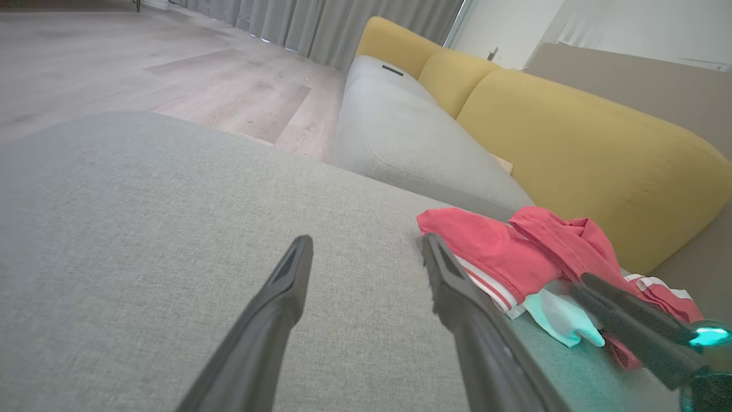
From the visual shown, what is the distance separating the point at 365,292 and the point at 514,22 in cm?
244.9

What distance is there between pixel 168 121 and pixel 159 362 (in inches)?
13.07

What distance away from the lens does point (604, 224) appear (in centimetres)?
68.0

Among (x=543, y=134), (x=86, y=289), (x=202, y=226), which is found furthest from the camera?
(x=543, y=134)

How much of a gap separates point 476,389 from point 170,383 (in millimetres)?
155

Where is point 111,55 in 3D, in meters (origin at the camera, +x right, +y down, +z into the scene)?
(-1.245, -0.804, 1.299)

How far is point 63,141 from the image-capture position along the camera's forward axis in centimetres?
25.6

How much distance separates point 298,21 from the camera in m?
3.09

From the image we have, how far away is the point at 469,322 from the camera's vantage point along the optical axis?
0.228ft

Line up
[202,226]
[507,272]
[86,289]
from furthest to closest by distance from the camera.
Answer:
[507,272] > [202,226] > [86,289]

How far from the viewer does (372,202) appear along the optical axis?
0.36m

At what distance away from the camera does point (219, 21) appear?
3.05 meters

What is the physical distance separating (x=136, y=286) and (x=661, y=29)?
2.05 meters

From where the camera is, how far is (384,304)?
23.0 cm

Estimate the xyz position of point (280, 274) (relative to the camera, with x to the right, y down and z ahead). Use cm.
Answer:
(-2.7, 1.8, 8.9)

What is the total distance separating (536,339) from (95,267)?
0.35 meters

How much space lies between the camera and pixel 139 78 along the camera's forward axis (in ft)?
3.99

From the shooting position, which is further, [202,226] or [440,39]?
[440,39]

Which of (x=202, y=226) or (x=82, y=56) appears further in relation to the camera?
(x=82, y=56)

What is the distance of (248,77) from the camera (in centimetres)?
182.5

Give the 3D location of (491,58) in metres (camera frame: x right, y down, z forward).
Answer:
(0.957, -1.219, 2.089)

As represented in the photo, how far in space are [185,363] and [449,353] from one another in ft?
0.58

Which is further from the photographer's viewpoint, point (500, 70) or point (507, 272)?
point (500, 70)
